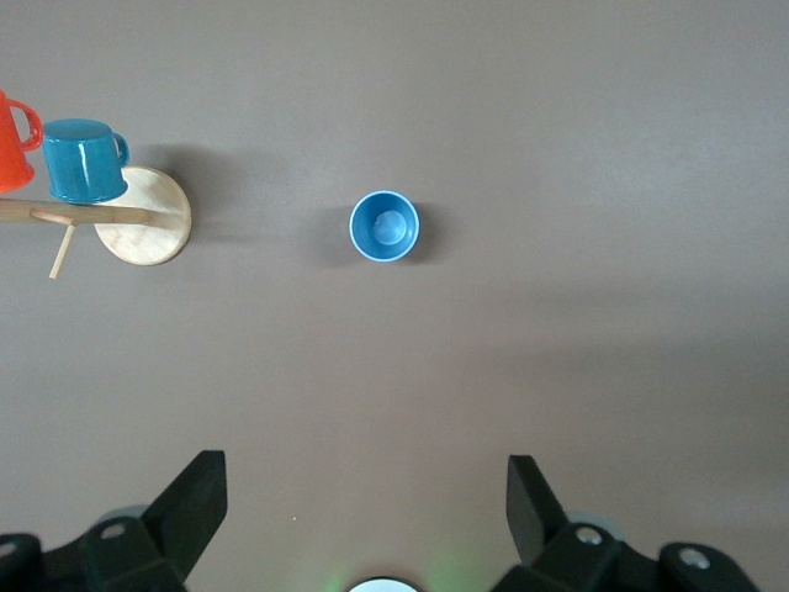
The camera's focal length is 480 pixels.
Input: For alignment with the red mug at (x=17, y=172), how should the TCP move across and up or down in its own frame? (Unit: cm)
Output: left by 30.2cm, up by 14.8cm
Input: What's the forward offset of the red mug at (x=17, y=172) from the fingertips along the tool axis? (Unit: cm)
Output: 23.8cm
